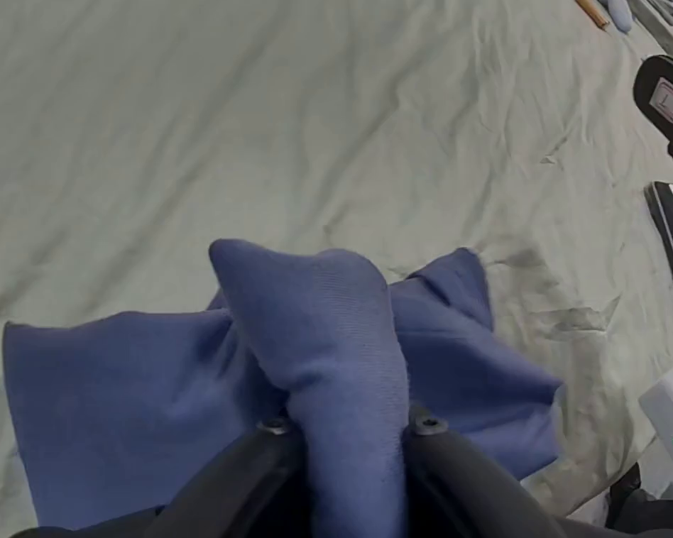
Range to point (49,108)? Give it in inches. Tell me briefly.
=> 8.8 inches from the camera.
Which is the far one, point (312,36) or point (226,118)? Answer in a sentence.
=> Point (312,36) is further.
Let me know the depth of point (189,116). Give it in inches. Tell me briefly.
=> Somewhere near 9.8 inches.
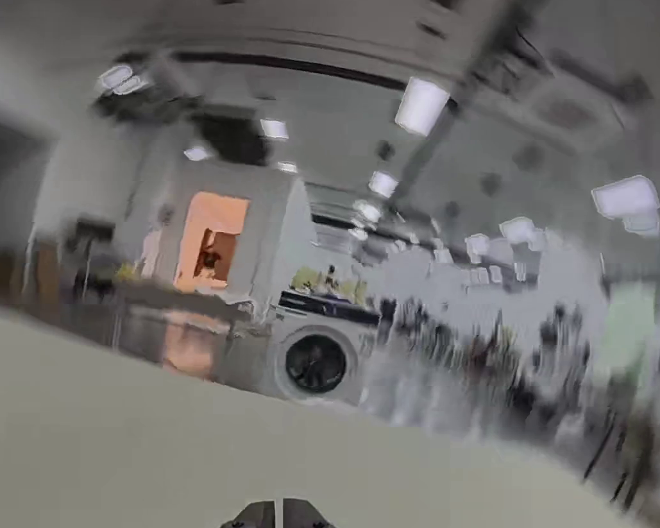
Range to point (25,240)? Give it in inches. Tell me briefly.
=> 162.9 inches from the camera.
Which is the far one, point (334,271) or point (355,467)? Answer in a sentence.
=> Point (334,271) is further.
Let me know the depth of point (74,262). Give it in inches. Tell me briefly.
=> Somewhere near 205.0 inches.
